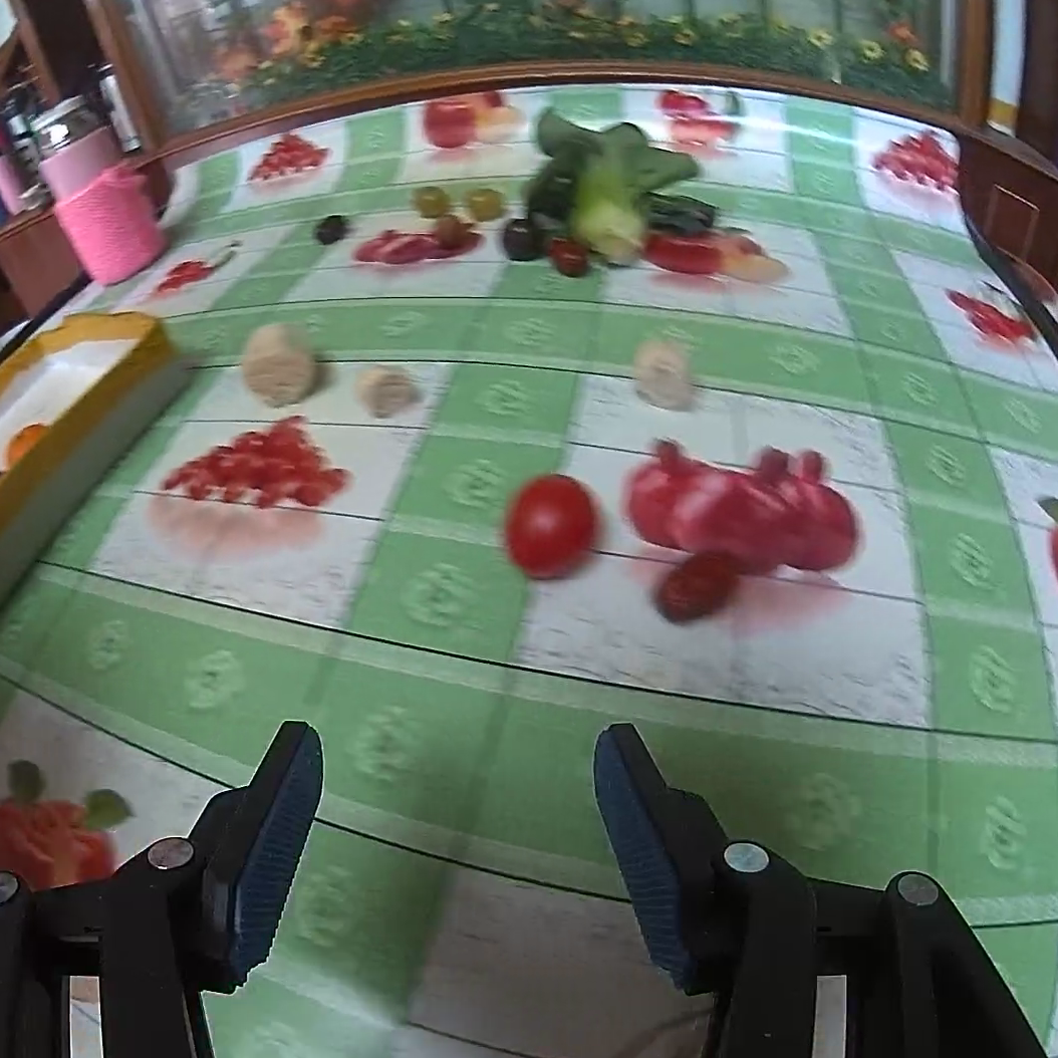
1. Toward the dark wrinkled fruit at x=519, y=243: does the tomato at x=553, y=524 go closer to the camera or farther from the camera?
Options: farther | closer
farther
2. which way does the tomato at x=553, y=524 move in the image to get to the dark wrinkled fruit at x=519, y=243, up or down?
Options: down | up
up
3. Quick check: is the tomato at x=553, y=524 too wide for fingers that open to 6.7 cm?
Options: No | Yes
No
